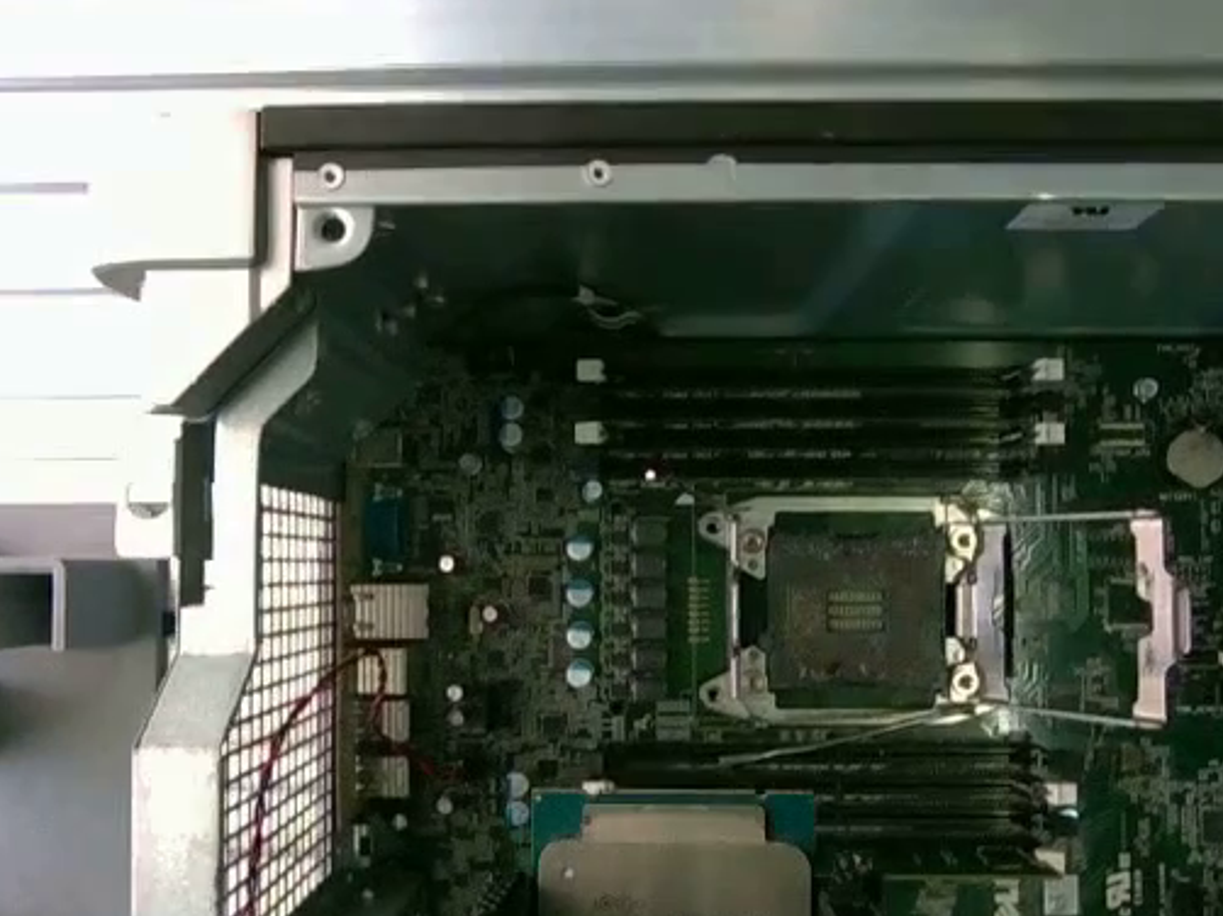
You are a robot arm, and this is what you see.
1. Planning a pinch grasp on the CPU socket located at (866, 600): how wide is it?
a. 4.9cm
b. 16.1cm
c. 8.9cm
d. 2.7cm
c. 8.9cm
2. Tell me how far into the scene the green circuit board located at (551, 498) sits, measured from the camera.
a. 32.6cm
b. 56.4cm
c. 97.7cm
a. 32.6cm
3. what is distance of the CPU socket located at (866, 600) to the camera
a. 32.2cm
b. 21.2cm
a. 32.2cm
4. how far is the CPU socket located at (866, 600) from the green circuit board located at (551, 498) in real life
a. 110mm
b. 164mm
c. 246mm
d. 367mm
a. 110mm
